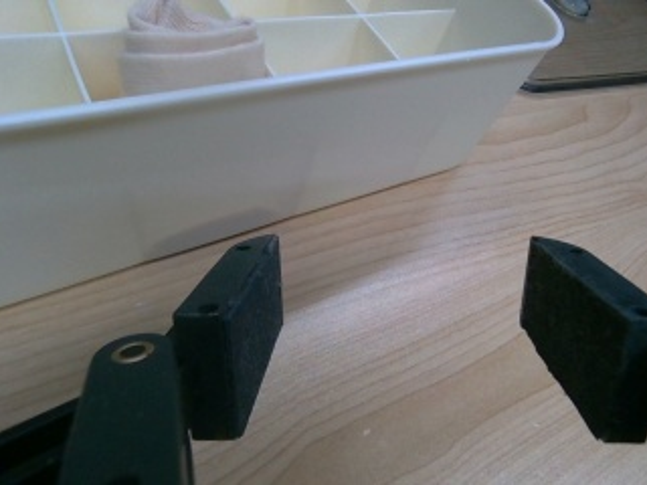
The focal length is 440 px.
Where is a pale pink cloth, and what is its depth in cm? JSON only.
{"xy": [191, 49], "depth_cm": 12.9}
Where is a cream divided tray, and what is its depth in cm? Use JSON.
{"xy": [91, 180], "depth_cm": 10.5}
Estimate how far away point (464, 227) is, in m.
0.207
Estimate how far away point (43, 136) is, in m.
0.087
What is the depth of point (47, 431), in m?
0.062
